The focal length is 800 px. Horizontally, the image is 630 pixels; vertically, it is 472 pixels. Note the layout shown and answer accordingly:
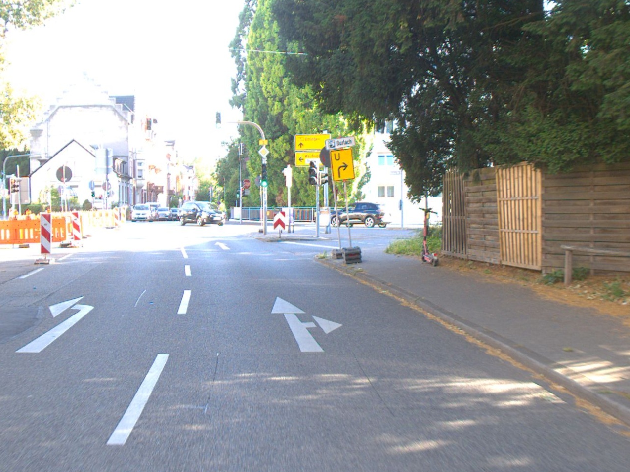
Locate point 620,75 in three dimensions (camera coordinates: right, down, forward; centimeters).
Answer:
(387, -194, 1027)

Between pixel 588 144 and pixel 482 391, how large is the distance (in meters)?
7.00

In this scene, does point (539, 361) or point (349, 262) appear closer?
point (539, 361)

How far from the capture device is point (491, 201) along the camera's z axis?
15794 mm

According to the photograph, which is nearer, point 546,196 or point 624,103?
point 624,103

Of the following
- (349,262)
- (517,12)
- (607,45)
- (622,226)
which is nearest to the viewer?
(607,45)

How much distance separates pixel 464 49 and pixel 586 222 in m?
6.48

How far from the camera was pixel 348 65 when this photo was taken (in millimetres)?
16275

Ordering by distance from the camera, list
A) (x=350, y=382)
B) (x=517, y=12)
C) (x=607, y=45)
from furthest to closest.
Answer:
(x=517, y=12) → (x=607, y=45) → (x=350, y=382)

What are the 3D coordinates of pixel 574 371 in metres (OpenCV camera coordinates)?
(2.19, 1.09, 6.89)

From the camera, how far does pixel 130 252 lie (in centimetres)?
2171

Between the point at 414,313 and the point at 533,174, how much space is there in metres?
4.55

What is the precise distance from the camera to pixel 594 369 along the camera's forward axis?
22.5 feet

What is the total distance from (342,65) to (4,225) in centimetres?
1925

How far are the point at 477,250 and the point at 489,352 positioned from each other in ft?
29.0

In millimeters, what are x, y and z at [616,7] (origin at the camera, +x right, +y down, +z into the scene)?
(4029, -2919, 10796)

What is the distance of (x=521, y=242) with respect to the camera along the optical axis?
14.5 meters

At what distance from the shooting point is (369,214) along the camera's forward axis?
5339 cm

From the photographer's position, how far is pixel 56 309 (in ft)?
34.4

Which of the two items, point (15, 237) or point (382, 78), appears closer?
point (382, 78)

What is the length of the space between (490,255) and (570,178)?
325cm

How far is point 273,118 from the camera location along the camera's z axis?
65699mm

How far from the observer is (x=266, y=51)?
6596cm
